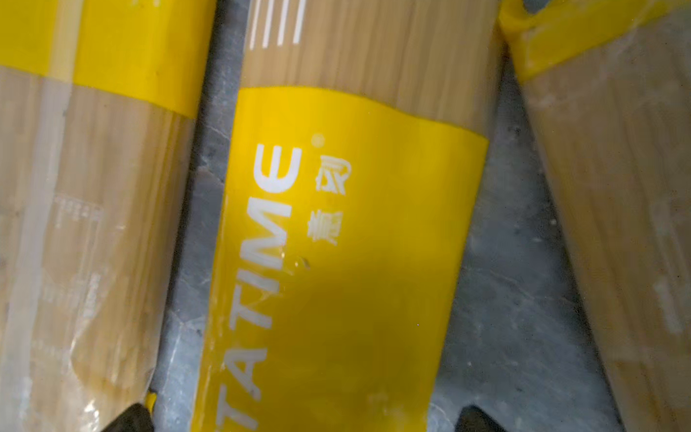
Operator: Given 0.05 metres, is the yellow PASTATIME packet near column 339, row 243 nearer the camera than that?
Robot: No
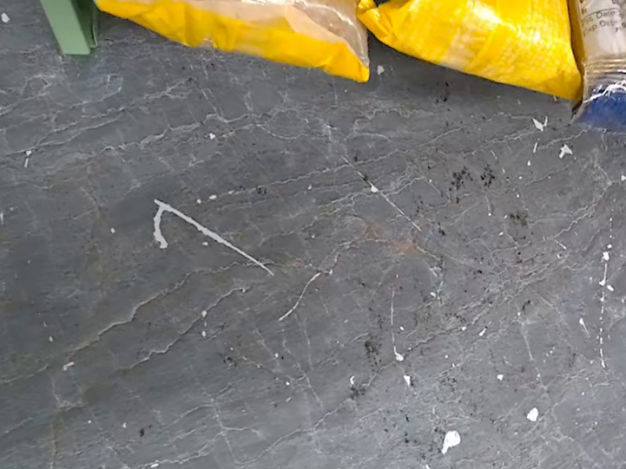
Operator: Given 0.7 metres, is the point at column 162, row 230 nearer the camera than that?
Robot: Yes
